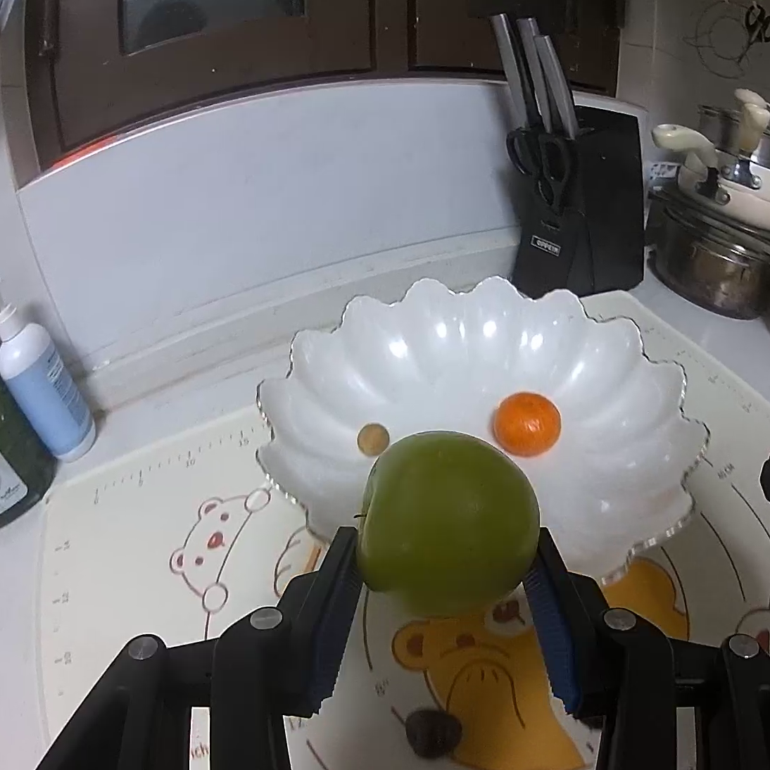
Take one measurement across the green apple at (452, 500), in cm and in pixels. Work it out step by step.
Real span ≈ 4.4 cm
Edge pixels: (434, 616), (464, 434)
Apparent span = sqrt((464 - 434)^2 + (616 - 434)^2) = 184 px
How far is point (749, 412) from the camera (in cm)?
35.1
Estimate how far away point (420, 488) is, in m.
0.092
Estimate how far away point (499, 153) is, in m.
0.423
